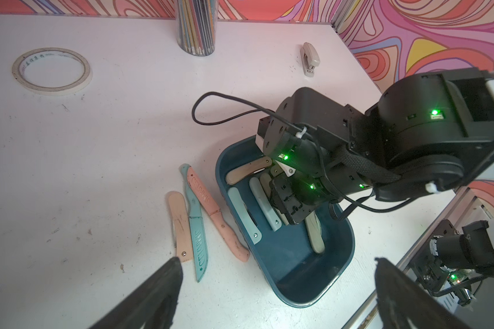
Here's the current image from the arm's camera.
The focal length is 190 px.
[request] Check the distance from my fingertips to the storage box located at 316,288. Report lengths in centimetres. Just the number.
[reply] 21.9
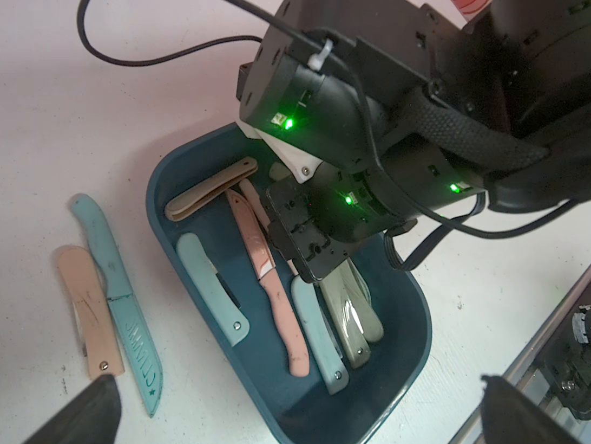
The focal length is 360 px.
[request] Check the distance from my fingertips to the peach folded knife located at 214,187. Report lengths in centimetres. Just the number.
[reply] 24.8
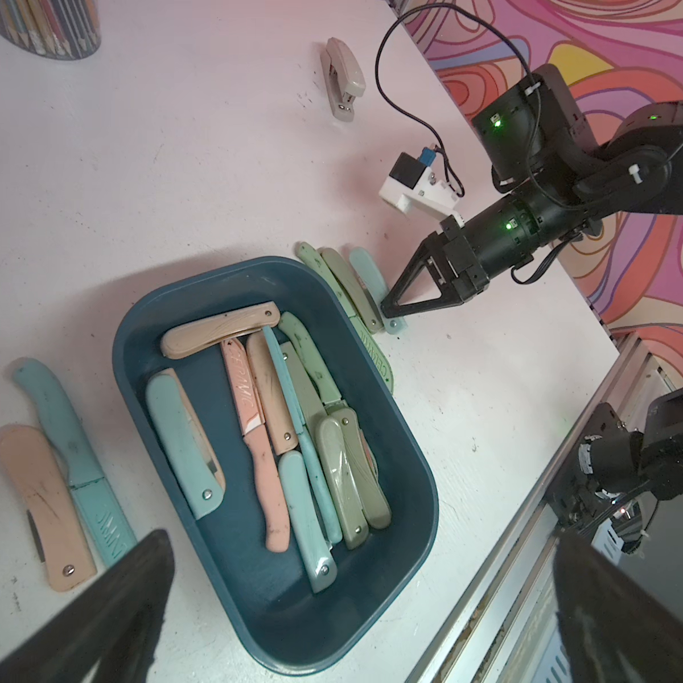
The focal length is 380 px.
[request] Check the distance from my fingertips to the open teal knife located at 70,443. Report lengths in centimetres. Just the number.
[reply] 23.2
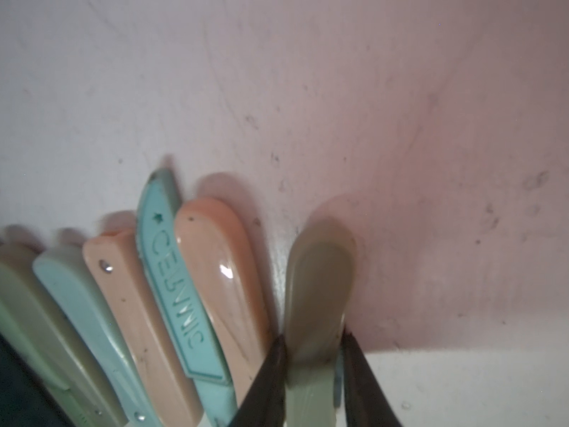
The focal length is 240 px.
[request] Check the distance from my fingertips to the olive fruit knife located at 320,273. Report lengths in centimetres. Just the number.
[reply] 3.9
